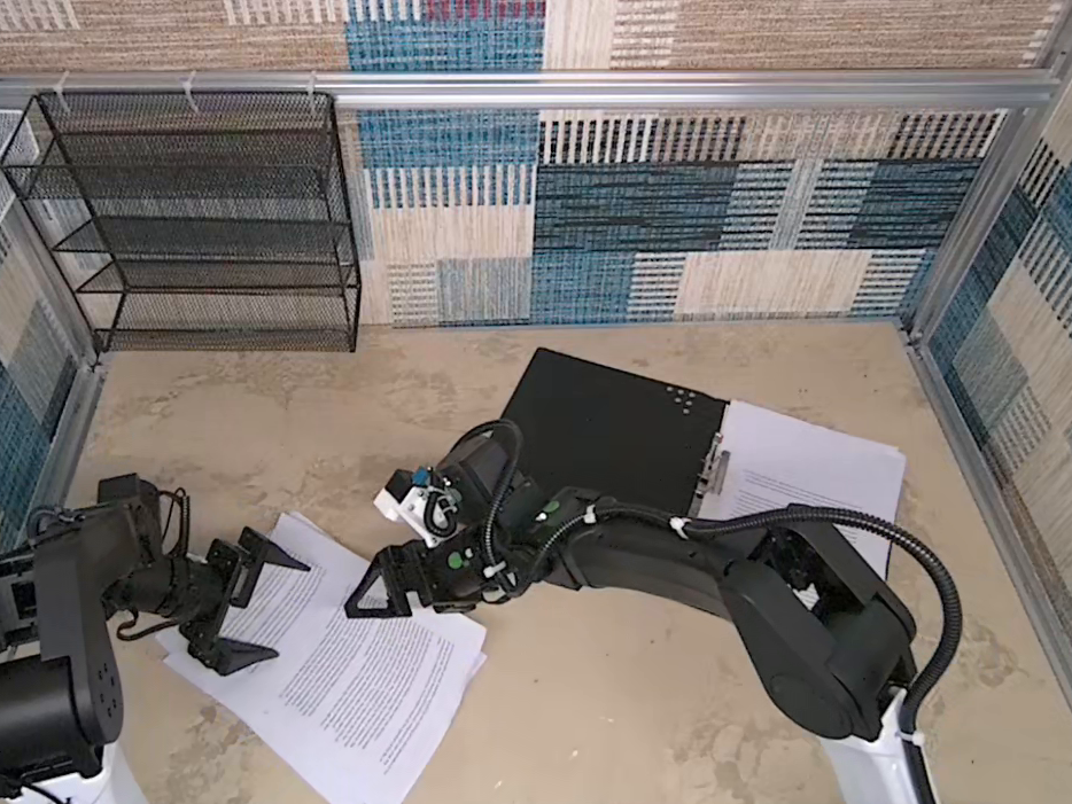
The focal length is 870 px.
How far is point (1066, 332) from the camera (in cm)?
97.4
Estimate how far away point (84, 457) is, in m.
1.113
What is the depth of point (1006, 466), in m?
1.098
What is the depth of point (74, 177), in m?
1.027
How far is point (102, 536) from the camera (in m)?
0.651
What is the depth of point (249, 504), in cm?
106.0
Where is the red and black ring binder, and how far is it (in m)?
(632, 439), 1.114 m
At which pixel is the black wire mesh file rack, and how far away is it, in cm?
(185, 221), 112.9 cm
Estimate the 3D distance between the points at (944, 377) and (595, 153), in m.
0.603
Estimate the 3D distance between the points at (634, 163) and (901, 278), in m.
0.441
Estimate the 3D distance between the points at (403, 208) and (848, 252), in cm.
60.8
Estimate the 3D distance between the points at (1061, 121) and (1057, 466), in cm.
39.0
